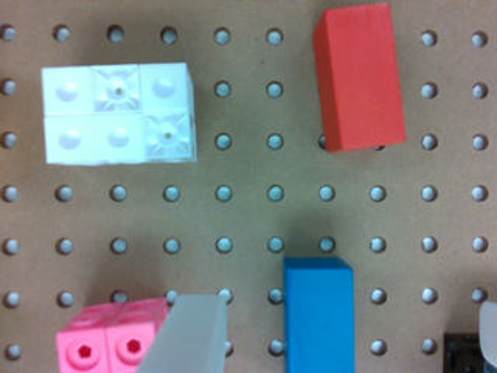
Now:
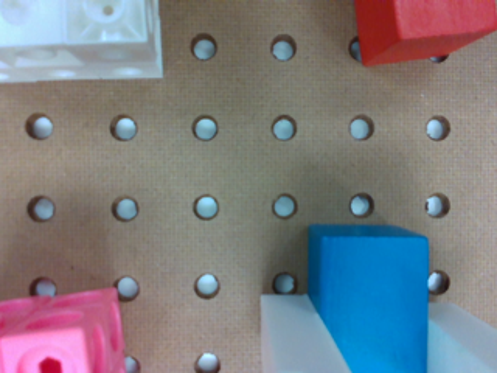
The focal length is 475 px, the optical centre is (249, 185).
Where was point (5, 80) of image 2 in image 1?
[96, 164]
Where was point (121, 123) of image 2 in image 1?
[169, 190]
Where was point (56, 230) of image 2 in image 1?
[128, 260]
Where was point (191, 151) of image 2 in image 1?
[215, 208]
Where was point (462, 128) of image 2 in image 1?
[394, 193]
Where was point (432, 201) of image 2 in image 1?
[375, 242]
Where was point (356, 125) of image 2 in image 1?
[323, 190]
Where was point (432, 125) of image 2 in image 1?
[375, 190]
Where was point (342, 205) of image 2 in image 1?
[314, 244]
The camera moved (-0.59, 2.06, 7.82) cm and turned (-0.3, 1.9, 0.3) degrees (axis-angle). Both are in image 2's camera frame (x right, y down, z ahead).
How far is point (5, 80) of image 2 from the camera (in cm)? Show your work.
Same point in image 1: (96, 164)
Lens distortion: small
Corrected for the turn = (96, 164) rotated by (0.3, -1.9, -0.3) degrees = (78, 162)
Shift in y = 162 - 80 = 82 px
Pixels from centre = 162 - 185 = -23 px
Depth = (focal length * move down - pixels from centre * move ahead) / shift = (475 * 2.06 - (-23) * 7.82) / 82 = (978.5 - (-179.86)) / 82 = 1158.36 / 82 = 14.1 cm
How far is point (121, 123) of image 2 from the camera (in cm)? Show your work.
Same point in image 1: (169, 190)
Lens distortion: small
Corrected for the turn = (169, 190) rotated by (0.3, -1.9, -0.3) degrees = (153, 188)
Shift in y = 188 - 123 = 65 px
Pixels from centre = 188 - 185 = 3 px
Depth = (focal length * move down - pixels from centre * move ahead) / shift = (475 * 2.06 - 3 * 7.82) / 65 = (978.5 - 23.46) / 65 = 955.04 / 65 = 14.7 cm
